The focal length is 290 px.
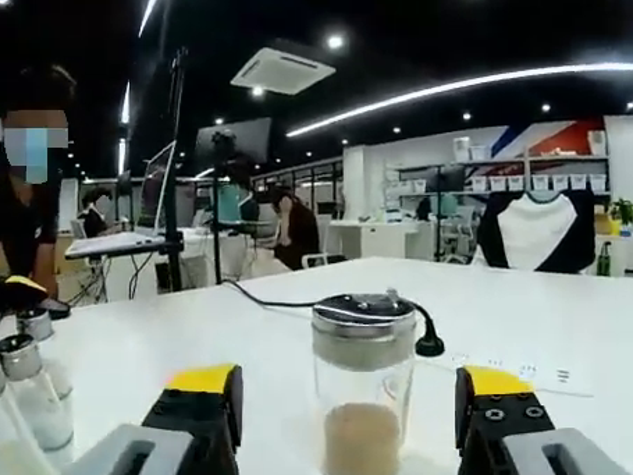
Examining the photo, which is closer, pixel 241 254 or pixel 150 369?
pixel 150 369

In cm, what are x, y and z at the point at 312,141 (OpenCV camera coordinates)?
(-11.8, -208.9, 617.3)

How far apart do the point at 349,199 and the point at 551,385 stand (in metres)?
5.488

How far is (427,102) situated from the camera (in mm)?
4435

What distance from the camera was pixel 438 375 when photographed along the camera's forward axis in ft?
0.868

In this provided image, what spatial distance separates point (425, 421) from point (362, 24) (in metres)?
3.174

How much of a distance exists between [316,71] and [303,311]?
3.139 m

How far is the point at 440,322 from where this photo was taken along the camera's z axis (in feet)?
1.339

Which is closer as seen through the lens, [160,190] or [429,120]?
[160,190]

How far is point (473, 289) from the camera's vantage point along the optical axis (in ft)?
1.872

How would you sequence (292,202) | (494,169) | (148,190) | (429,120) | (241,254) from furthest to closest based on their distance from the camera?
(429,120), (494,169), (292,202), (241,254), (148,190)

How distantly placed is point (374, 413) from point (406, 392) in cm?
2.1

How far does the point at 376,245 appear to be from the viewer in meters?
3.485

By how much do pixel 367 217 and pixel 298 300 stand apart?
3.685 metres

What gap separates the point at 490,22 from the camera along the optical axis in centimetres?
200.7

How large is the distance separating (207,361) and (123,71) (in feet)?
12.708

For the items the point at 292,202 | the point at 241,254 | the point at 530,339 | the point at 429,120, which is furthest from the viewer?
the point at 429,120

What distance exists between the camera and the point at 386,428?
0.130 m

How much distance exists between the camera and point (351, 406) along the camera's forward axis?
13.0cm

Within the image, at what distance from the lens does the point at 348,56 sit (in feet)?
9.922

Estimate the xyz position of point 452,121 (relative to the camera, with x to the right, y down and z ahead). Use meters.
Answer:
(2.532, -2.211, 4.822)

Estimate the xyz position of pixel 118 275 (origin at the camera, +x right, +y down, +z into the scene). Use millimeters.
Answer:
(-1395, 257, 1711)

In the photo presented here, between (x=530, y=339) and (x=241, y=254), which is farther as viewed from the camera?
(x=241, y=254)
